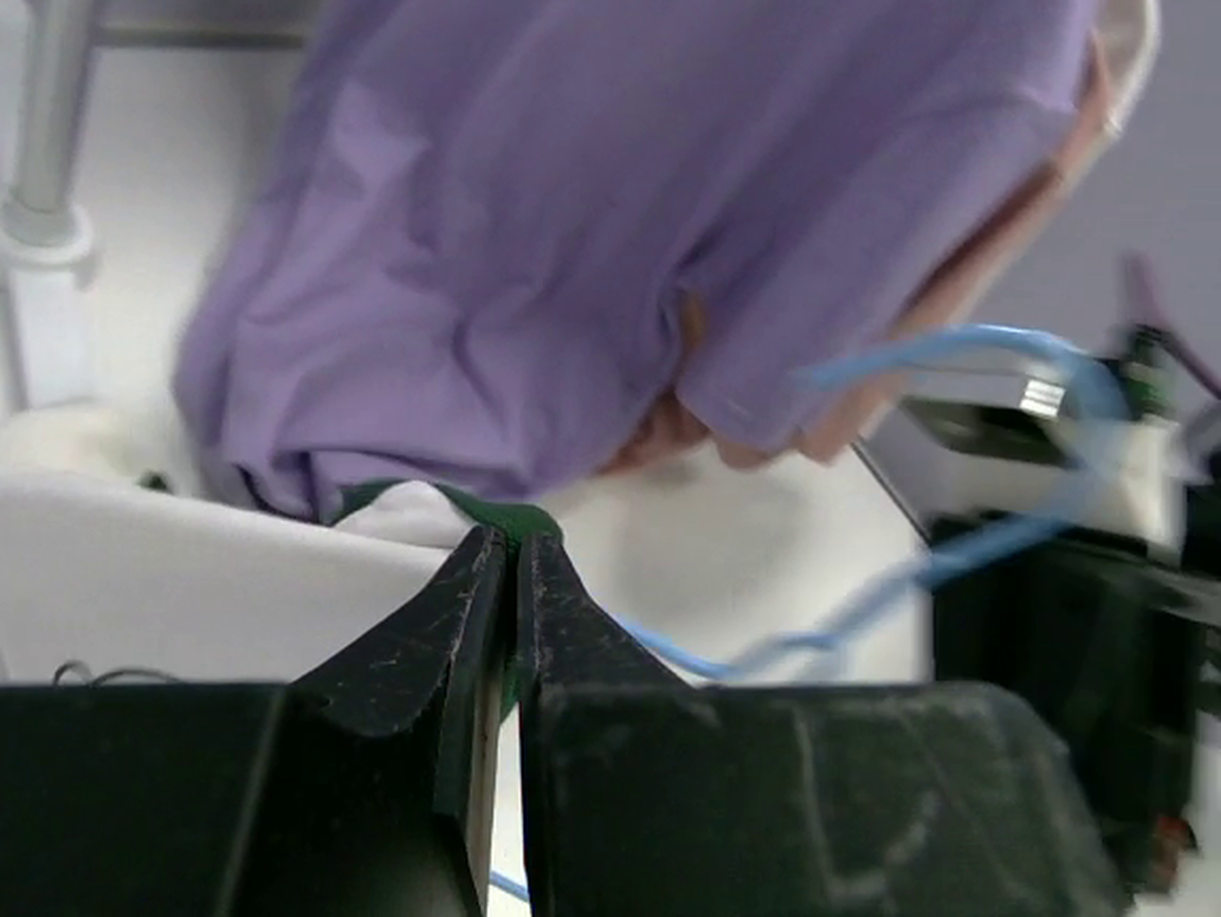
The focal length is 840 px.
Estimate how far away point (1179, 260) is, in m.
0.584
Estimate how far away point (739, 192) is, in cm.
44.2
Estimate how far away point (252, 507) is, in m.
0.405
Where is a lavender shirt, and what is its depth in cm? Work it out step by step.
Position in the image: (668, 188)
Edge pixels: (243, 227), (1032, 227)
Span in pixels = 1032 - 243 = 789 px
True span ≈ 43.1 cm
Depth = focal length · true span / span in pixels = 840 · 43.1 / 789 = 45.9 cm
